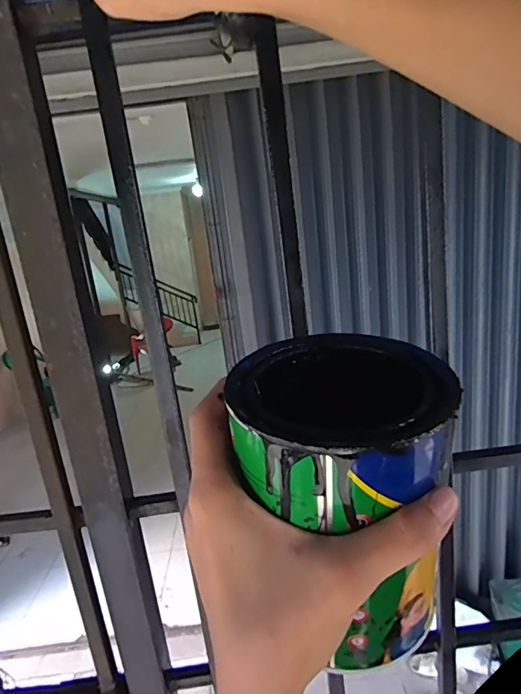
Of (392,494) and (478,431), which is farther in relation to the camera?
(478,431)

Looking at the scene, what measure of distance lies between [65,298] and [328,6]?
0.853 ft

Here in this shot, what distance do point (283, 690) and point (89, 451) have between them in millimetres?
267

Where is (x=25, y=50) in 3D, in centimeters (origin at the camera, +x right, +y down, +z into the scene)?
(-16.3, -20.6, 31.8)

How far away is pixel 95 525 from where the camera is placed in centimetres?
39.7

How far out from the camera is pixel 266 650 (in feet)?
0.536

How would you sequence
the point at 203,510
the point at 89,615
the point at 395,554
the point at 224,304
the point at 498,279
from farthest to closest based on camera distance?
the point at 224,304, the point at 498,279, the point at 89,615, the point at 203,510, the point at 395,554

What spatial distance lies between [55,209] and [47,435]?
182mm

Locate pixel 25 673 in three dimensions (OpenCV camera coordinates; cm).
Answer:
(-108.0, 149.7, 210.3)

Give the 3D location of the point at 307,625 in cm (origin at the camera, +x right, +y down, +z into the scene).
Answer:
(1.6, 9.8, 16.2)

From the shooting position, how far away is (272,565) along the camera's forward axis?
0.177 m

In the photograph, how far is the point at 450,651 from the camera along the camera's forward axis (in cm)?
45.4

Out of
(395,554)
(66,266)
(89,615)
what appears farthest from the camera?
(89,615)

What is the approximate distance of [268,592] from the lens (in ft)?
0.566

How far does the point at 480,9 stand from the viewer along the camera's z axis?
0.182 metres

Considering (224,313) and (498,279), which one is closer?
(498,279)

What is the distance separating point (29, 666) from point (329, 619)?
8.749ft

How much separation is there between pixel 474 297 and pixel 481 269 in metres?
0.034

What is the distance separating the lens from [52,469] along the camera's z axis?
15.21 inches

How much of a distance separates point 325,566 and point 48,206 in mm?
304

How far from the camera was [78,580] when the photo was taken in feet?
1.358

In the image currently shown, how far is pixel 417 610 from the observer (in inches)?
8.24

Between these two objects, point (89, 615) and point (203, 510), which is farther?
point (89, 615)
